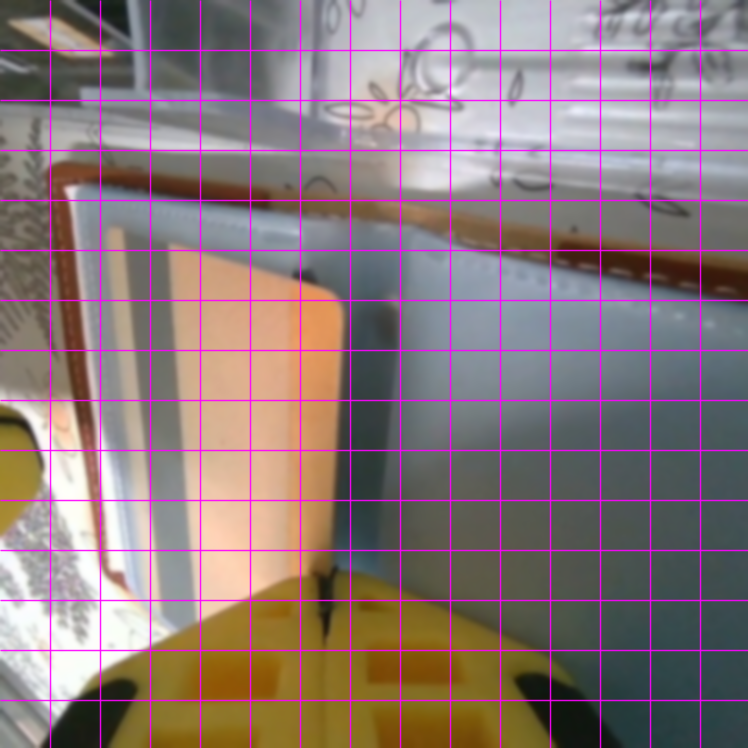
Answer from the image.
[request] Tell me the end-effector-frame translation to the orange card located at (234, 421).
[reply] Looks like 0.5 inches left, 1.0 inches up and 0.5 inches forward.
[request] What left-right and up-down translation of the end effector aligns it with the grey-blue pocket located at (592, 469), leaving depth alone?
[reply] That's 1.1 inches right and 1.4 inches up.
